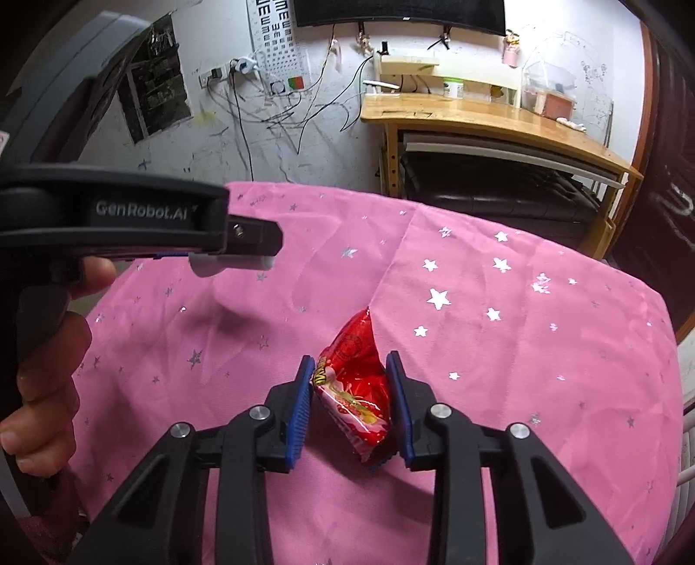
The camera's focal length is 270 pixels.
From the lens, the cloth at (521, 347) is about 0.13 m away.
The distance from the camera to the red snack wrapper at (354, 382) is 0.11 m.
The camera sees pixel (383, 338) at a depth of 0.15 m.
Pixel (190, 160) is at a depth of 1.28 m.
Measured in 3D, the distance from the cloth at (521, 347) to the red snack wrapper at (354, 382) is 0.11 m.
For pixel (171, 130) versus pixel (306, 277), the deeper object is pixel (171, 130).
